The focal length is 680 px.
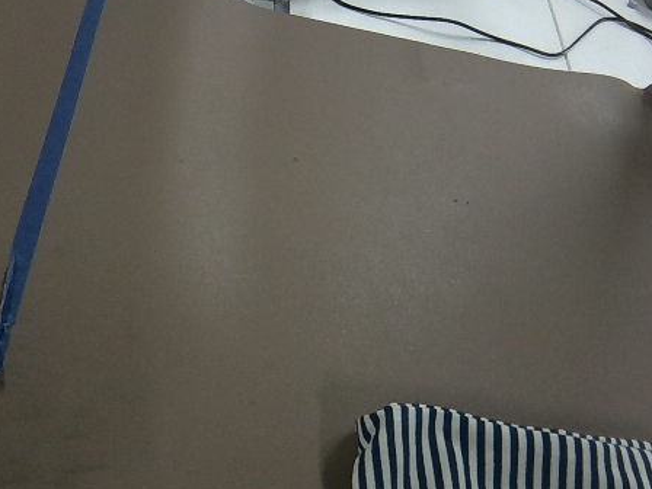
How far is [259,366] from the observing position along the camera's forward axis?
0.291 meters

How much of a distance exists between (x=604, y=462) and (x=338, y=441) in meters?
0.117

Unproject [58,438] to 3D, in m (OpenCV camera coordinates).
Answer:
(-0.101, 0.073, 0.251)

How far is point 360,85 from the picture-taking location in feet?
1.315

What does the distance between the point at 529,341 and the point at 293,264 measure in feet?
0.396

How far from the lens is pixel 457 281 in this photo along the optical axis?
346mm

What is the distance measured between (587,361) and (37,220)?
269 millimetres

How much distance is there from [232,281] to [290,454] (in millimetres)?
80

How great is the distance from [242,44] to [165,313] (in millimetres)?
179

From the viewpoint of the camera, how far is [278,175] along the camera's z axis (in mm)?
348

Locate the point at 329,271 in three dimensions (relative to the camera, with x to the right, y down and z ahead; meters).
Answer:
(0.002, 0.013, 0.326)

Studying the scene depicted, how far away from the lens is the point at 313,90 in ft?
1.269

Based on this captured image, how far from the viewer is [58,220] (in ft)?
0.976

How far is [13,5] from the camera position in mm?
356

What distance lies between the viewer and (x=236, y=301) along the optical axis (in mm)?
303

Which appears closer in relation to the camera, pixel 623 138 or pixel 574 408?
pixel 574 408

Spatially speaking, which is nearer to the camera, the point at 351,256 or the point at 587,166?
the point at 351,256

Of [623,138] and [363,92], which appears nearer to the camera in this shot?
[363,92]

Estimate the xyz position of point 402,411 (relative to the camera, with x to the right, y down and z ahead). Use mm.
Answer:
(32, 70, 292)

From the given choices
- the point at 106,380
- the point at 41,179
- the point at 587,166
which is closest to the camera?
the point at 106,380

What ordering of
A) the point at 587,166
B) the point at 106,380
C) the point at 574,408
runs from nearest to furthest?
the point at 106,380 → the point at 574,408 → the point at 587,166

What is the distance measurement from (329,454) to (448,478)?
0.164 feet

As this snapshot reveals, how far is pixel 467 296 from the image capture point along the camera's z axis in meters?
0.343
